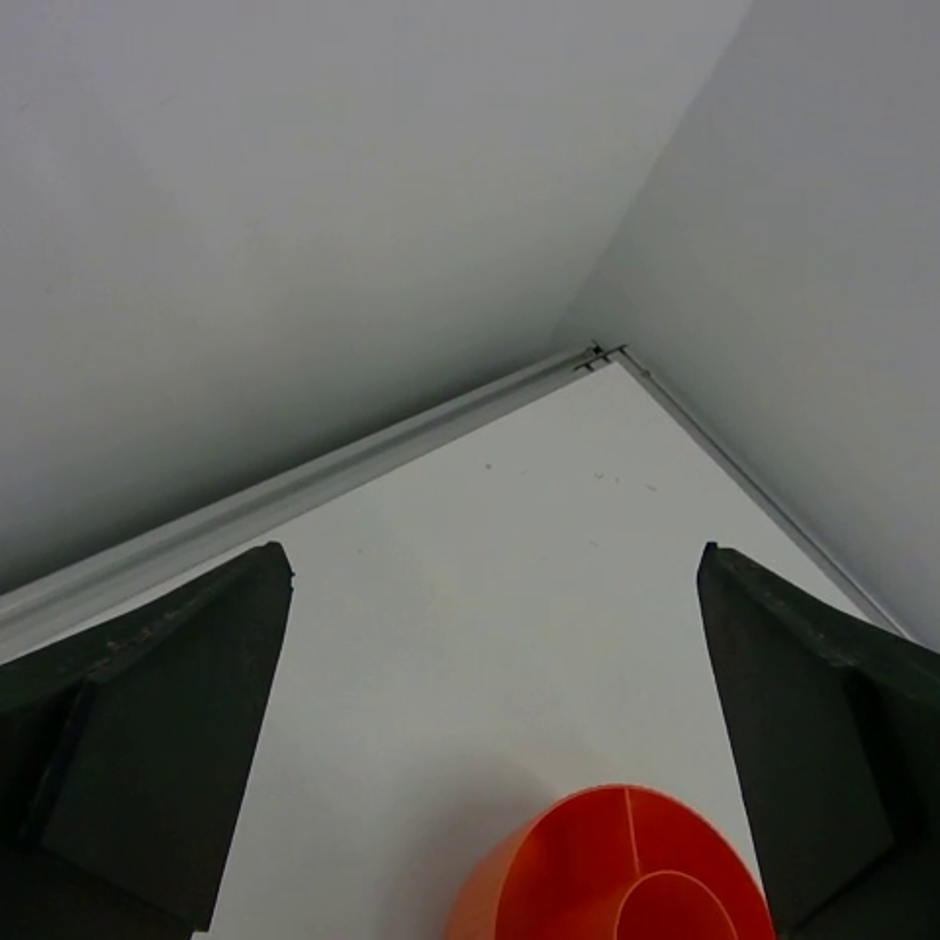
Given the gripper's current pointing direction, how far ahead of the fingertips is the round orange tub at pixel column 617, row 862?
0.9 cm
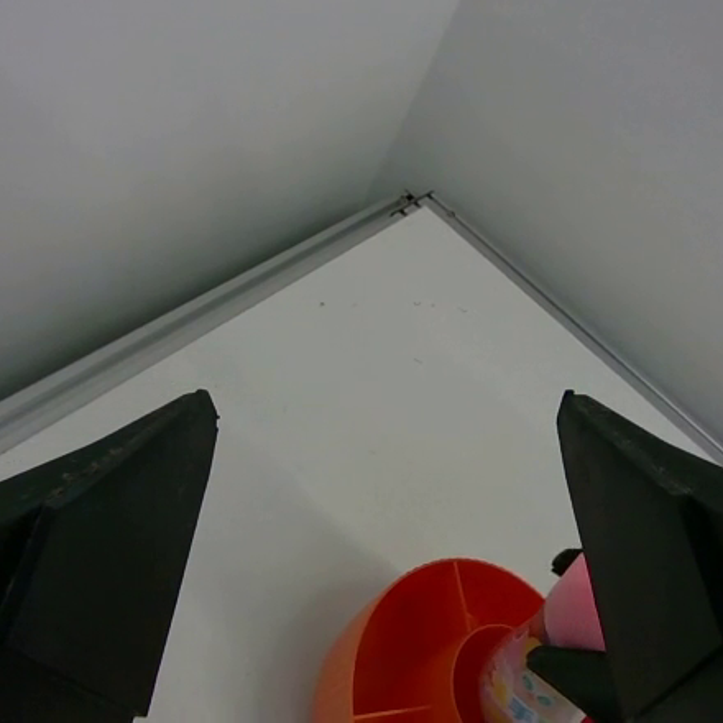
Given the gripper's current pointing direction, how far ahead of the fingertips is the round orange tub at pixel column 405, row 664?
0.8 cm
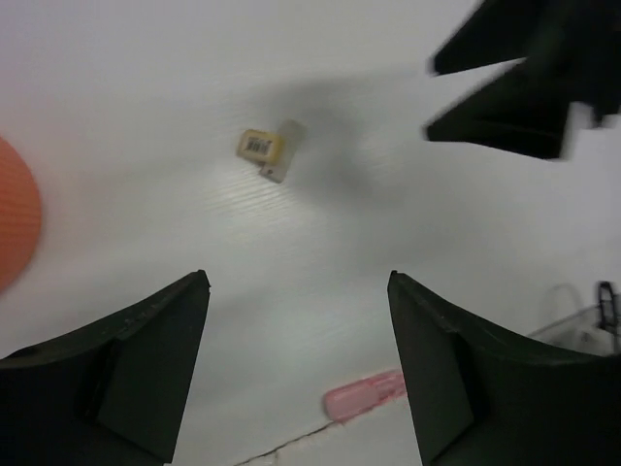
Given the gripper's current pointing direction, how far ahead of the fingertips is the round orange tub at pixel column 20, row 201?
9.3 cm
